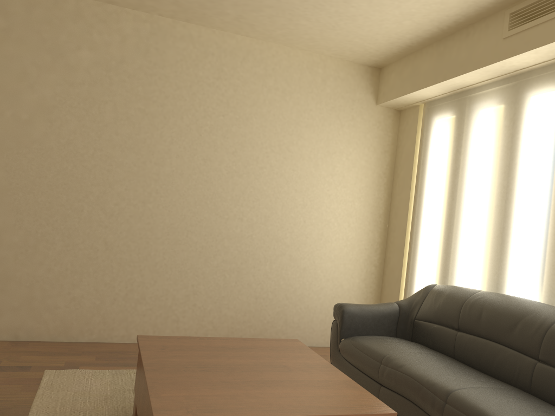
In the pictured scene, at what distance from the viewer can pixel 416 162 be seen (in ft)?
16.2

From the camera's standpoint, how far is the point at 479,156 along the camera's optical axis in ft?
13.2

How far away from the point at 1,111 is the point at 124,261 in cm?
161

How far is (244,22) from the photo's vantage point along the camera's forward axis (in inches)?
171

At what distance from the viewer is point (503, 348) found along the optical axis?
302cm

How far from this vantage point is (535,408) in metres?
2.43

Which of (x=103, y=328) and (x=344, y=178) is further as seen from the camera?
(x=344, y=178)

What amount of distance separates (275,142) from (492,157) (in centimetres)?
200

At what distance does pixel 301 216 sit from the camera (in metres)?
4.90

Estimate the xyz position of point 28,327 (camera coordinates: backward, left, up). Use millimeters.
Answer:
(-4094, 2121, -1023)

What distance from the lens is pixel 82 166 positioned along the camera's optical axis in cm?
421

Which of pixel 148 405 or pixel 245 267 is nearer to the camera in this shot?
pixel 148 405

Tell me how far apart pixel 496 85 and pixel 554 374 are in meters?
2.32

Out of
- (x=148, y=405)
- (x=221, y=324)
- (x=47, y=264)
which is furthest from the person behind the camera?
(x=221, y=324)

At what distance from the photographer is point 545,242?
332 centimetres

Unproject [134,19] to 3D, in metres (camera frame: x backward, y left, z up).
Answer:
(-4.34, 1.29, 1.70)

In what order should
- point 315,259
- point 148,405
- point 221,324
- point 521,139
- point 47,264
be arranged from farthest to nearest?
point 315,259 > point 221,324 > point 47,264 > point 521,139 > point 148,405

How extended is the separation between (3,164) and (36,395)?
6.52 ft

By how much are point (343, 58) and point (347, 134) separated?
0.78 meters

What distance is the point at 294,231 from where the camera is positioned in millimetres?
4878

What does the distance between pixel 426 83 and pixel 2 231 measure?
3.90 m

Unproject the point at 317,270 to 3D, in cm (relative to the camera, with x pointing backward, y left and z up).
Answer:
(-497, -42, -65)
